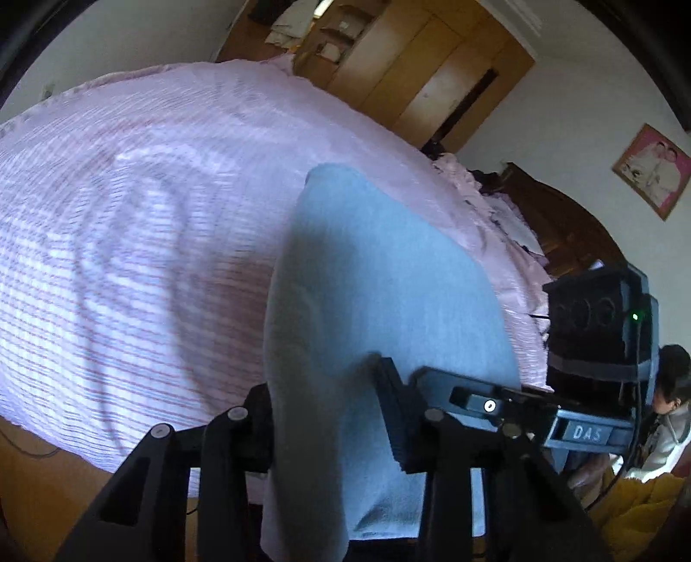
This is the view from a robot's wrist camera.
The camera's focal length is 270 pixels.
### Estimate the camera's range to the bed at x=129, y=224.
16.0 centimetres

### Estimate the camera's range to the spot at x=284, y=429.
8.2 centimetres

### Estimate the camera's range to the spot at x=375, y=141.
83.4 centimetres

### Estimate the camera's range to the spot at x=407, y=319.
15.3 centimetres

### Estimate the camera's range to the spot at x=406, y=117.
239.3 centimetres

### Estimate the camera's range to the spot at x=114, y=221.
15.0 centimetres

